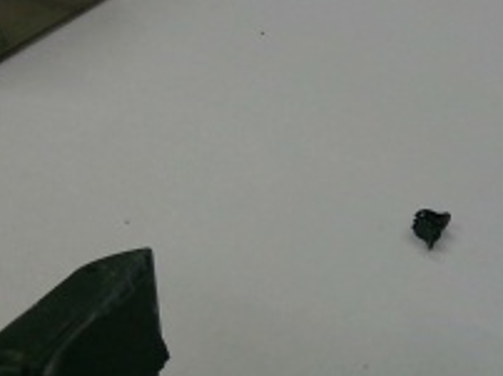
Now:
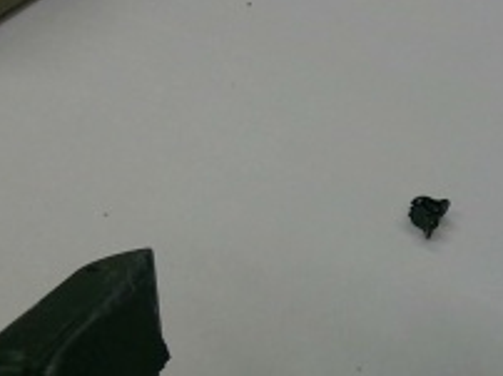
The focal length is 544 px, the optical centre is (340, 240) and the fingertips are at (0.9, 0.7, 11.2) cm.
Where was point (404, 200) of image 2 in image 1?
[408, 213]
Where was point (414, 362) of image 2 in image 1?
[417, 361]
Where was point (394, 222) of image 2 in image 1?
[397, 234]
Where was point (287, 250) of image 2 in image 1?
[296, 257]
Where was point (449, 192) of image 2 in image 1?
[450, 206]
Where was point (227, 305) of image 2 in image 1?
[239, 307]
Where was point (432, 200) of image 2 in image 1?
[434, 213]
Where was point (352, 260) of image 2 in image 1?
[358, 267]
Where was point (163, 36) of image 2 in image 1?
[180, 60]
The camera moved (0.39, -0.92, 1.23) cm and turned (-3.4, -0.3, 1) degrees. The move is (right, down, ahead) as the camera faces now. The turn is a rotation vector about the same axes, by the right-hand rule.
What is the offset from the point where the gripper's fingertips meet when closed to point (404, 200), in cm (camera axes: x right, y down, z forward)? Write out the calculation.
Same point in image 1: (408, 213)
Lens distortion: small
Without the rotation = (408, 213) rotated by (3.4, 0.3, -1) degrees = (410, 179)
Shift in y = 179 - 200 = -21 px
Pixels from centre = 179 - 240 = -61 px
Depth = (focal length × move down - pixels from centre × move ahead) / shift = (544 × (-0.92) - (-61) × 1.23) / (-21) = (-500.48 - (-75.03)) / (-21) = -425.45 / (-21) = 20.3 cm
Right of the camera = (x - centre x) × depth / focal length = (404 - 340) × 20.3 / 544 = 2.4 cm
Down from the camera = (y - centre y) × depth / focal length = (200 - 240) × 20.3 / 544 = -1.5 cm
Offset = (right, down, depth) - fingertips = (2.4, -1.5, 20.3) - (0.9, 0.7, 11.2) = (1.5, -2.2, 9.1) cm
Would the fingertips close on that exact spot? no
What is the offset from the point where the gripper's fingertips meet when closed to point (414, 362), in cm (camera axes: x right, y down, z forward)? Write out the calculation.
Same point in image 1: (417, 361)
Lens distortion: small
Without the rotation = (417, 361) rotated by (3.4, 0.3, -1) degrees = (421, 326)
Shift in y = 326 - 362 = -36 px
Pixels from centre = 326 - 240 = 86 px
Depth = (focal length × move down - pixels from centre × move ahead) / shift = (544 × (-0.92) - 86 × 1.23) / (-36) = (-500.48 - 105.78) / (-36) = -606.26 / (-36) = 16.8 cm
Right of the camera = (x - centre x) × depth / focal length = (414 - 340) × 16.8 / 544 = 2.3 cm
Down from the camera = (y - centre y) × depth / focal length = (362 - 240) × 16.8 / 544 = 3.8 cm
Offset = (right, down, depth) - fingertips = (2.3, 3.8, 16.8) - (0.9, 0.7, 11.2) = (1.4, 3.1, 5.6) cm
Would the fingertips close on that exact spot? no
